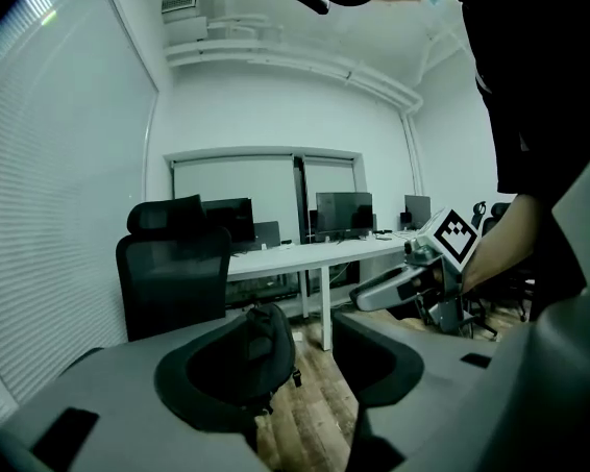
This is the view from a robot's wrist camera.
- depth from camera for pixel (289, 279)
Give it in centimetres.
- 212.4 centimetres.
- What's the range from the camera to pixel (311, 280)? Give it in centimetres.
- 208.6 centimetres.
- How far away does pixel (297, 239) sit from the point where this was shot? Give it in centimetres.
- 184.3 centimetres.
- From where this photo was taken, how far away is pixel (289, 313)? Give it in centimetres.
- 168.3 centimetres.
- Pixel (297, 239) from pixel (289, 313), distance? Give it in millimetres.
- 867 millimetres.
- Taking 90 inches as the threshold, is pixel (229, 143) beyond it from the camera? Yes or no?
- No.
